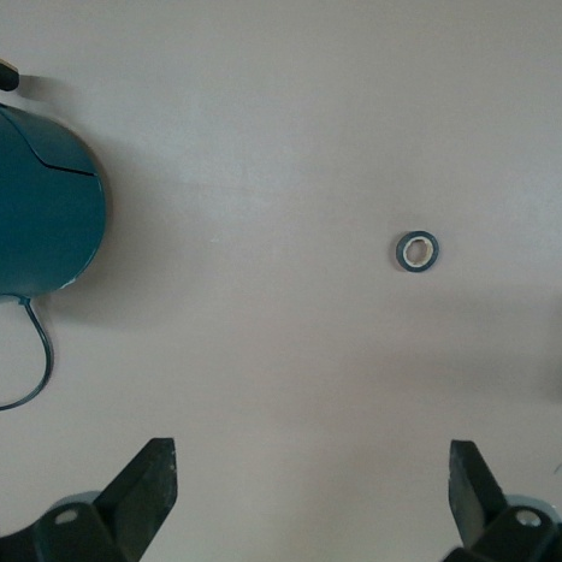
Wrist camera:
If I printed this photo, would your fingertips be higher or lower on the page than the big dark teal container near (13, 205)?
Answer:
Lower
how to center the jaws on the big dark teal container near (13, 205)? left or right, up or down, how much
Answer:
Left: 294 mm, up: 121 mm
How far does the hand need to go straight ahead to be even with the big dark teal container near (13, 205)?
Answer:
275 mm
